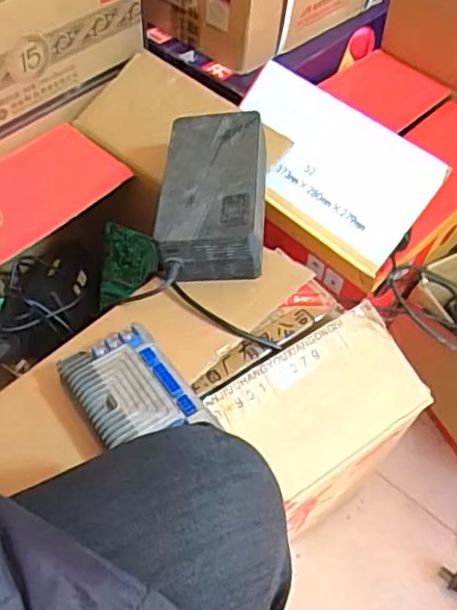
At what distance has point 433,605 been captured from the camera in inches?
30.53

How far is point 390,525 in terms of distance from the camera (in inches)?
32.47

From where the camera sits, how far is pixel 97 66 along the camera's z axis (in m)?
0.816

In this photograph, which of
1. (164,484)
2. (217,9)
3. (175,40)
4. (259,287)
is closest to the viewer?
(164,484)

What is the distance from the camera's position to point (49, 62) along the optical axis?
2.486 ft

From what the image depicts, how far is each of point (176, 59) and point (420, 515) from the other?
2.288 ft

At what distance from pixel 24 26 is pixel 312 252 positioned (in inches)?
16.88

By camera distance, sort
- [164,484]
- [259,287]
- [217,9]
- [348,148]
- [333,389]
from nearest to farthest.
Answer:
[164,484] < [333,389] < [259,287] < [348,148] < [217,9]

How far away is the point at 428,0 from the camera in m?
0.842

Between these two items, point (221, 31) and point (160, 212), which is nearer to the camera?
point (160, 212)

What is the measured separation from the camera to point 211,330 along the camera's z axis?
1.976 ft

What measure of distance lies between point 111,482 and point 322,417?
29.6 centimetres

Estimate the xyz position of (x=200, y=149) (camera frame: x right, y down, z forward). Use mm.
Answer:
(-31, -171, 681)

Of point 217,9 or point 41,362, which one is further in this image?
point 217,9

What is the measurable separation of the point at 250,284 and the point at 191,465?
1.150 ft

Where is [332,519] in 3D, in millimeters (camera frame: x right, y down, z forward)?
(135, 280, 826)

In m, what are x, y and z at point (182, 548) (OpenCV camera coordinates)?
(-0.022, 0.113, 0.292)

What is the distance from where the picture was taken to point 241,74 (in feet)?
2.741

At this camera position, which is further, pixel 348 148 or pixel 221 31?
pixel 221 31

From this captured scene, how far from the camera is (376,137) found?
0.708 meters

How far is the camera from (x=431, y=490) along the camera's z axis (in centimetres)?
84.5

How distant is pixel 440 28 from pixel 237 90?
300mm

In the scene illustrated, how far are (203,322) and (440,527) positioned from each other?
45.7cm
